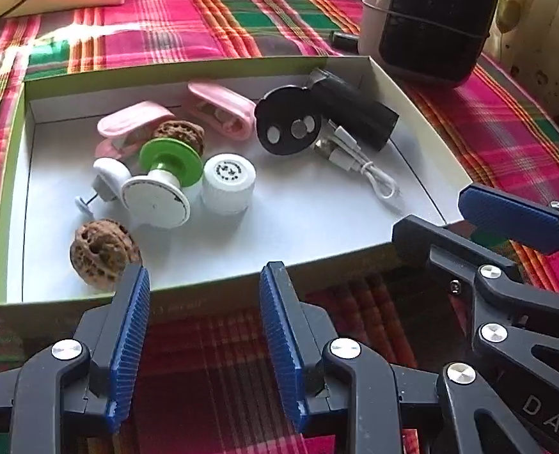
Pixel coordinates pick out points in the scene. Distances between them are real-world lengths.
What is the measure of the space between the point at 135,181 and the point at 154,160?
0.023 meters

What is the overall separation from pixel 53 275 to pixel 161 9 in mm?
300

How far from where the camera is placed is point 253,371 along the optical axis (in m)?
0.162

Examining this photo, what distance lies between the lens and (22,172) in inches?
6.83

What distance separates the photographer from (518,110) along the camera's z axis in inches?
14.15

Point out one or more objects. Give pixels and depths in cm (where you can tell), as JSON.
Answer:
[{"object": "black disc", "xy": [287, 128], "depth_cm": 23.0}, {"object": "white cable", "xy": [368, 174]}, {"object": "white cap", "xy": [228, 177], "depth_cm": 19.4}, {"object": "black block", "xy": [356, 113], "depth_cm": 24.2}, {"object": "grey heater", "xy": [429, 7], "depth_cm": 26.7}]

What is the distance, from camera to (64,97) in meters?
0.204

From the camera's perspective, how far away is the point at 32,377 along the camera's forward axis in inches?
2.55

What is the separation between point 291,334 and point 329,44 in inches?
12.82

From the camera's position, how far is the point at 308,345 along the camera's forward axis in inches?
3.46

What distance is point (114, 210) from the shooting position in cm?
18.8

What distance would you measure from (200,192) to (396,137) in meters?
0.144

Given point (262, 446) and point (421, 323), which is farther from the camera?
point (421, 323)

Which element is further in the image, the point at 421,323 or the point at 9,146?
the point at 421,323

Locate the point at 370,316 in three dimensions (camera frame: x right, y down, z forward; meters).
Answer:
(0.045, 0.044, 0.188)

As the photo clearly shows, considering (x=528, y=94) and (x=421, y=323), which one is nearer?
(x=421, y=323)

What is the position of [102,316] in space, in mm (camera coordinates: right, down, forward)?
(-44, 24, 91)

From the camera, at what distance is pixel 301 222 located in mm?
212
